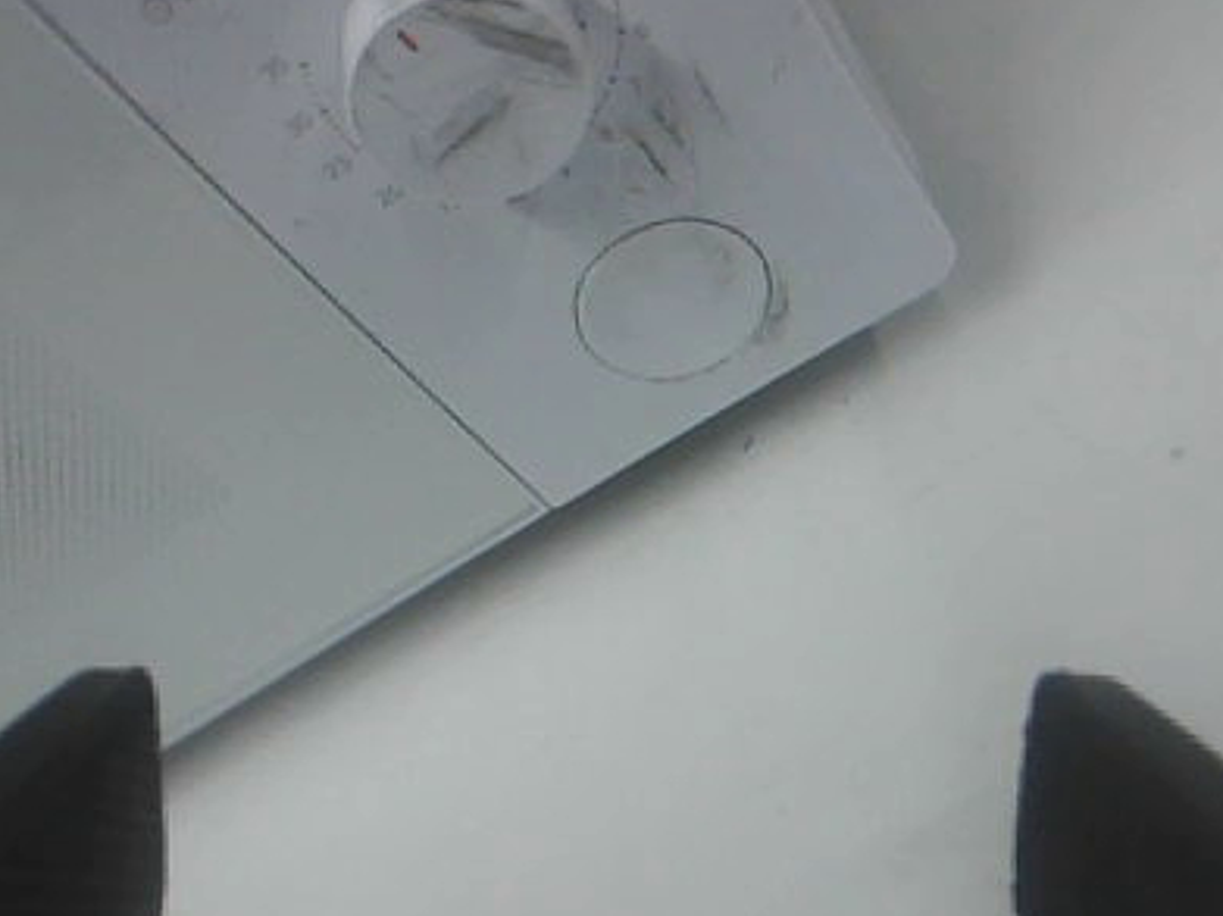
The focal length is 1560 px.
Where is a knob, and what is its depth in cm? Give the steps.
Pixel: (473, 89)
Opposite edges: (345, 67), (592, 67)
Span in pixels = 592 - 345 = 247 px
True span ≈ 3.6 cm
Distance from the camera = focal length · true span / span in pixels = 1560 · 3.6 / 247 = 22.7 cm
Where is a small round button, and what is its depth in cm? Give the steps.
Pixel: (674, 295)
Opposite edges: (580, 300), (771, 300)
Span in pixels = 771 - 580 = 191 px
True span ≈ 3.5 cm
Distance from the camera = focal length · true span / span in pixels = 1560 · 3.5 / 191 = 28.6 cm
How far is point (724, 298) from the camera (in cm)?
28.0
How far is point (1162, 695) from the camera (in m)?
0.23
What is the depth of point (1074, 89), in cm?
32.6
